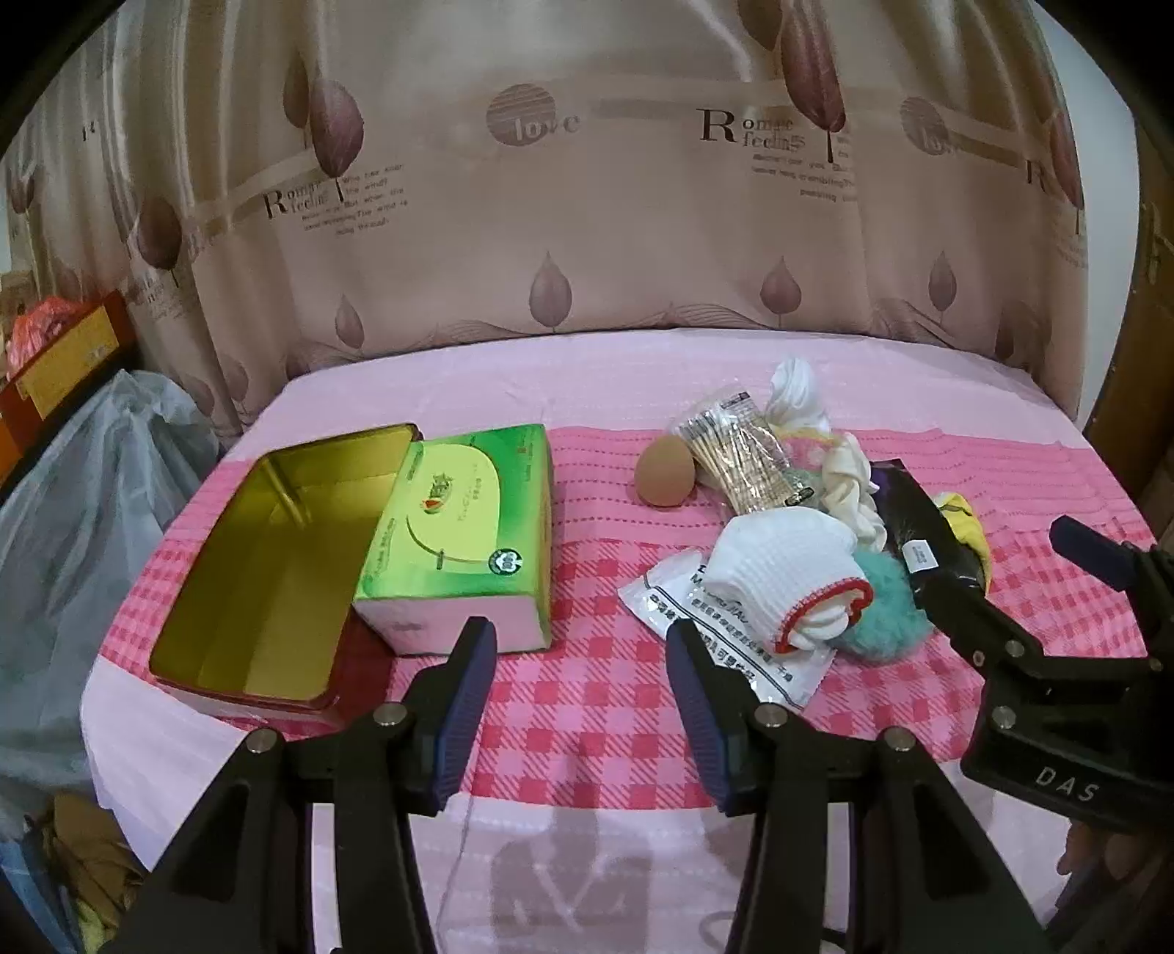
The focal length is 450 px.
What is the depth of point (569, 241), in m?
0.449
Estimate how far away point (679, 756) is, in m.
0.186
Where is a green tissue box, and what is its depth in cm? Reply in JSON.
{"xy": [463, 544], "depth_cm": 21.2}
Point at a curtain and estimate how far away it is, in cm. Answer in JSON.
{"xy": [588, 184], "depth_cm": 40.2}
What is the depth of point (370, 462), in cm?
35.3
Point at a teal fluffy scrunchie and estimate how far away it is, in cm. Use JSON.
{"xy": [885, 610], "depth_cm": 19.8}
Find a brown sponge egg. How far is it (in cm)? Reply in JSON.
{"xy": [665, 474], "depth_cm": 29.5}
